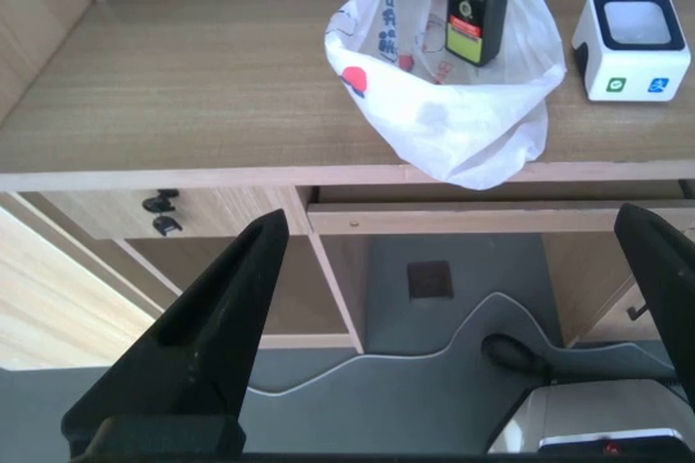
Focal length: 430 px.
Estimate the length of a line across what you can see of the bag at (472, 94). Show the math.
Physical size: about 19.4 cm
Edges: (352, 94), (547, 94)
Apparent size = 547 - 352 = 195 px
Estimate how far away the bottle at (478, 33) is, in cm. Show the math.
Physical size: about 6.3 cm
Edges: (447, 33), (501, 33)
Apparent size = 501 - 447 = 54 px
Depth = focal length * physical size / apparent size = 430 * 6.3 / 54 = 50.2 cm
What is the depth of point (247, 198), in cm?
49.0
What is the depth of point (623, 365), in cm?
101.7
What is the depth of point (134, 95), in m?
0.488
